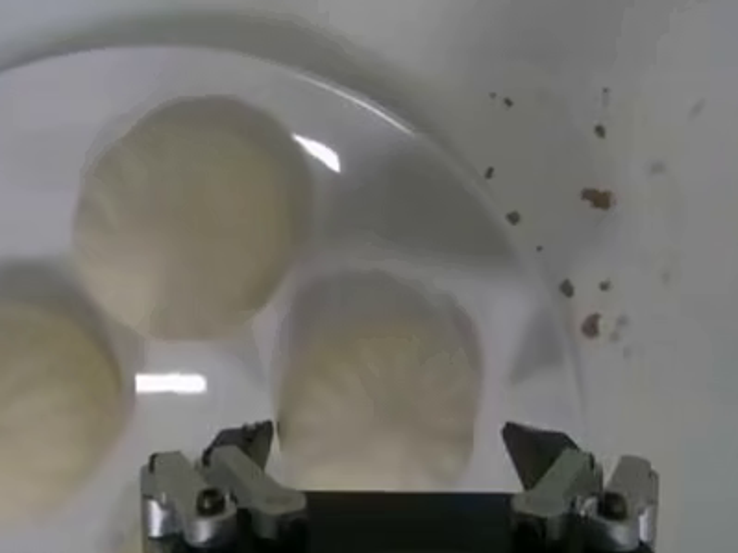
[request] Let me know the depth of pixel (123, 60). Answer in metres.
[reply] ~0.218 metres
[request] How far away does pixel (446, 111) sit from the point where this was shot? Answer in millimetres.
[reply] ~259 millimetres
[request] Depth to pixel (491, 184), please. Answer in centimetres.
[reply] ~26.2 centimetres
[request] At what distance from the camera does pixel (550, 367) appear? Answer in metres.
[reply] ~0.250 metres
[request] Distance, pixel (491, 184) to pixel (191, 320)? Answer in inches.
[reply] ~5.4 inches
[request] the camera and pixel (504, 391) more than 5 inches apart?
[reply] yes
